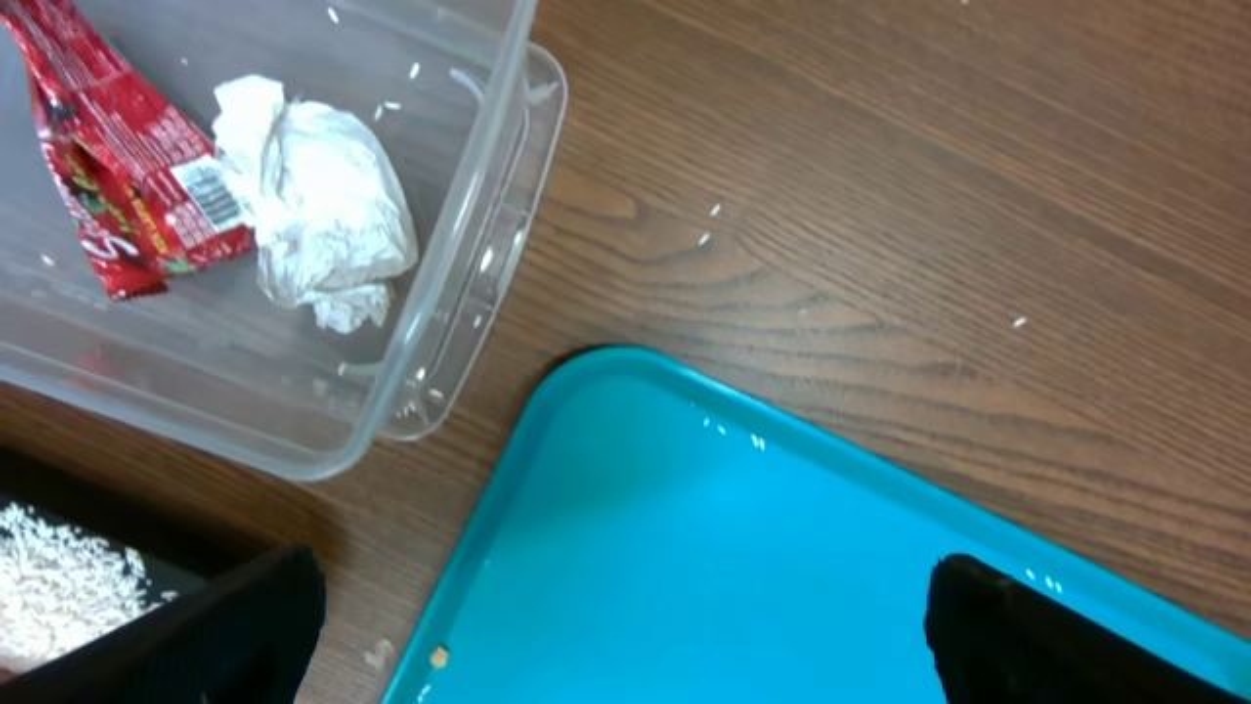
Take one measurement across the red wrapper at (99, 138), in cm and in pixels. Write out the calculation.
Actual size ≈ 5.2 cm
Endpoints: (48, 161), (173, 106)
Apparent size = √((173 - 48)² + (161 - 106)²) = 137 px
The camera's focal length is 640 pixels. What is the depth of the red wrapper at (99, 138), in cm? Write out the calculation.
Depth = focal length · actual size / apparent size = 640 · 5.2 / 137 = 24.3 cm
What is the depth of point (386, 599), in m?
0.304
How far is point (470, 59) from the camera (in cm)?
28.7
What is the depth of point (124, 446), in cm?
29.7
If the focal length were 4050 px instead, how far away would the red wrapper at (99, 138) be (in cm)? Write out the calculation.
Depth = focal length · actual size / apparent size = 4050 · 5.2 / 137 = 153.7 cm
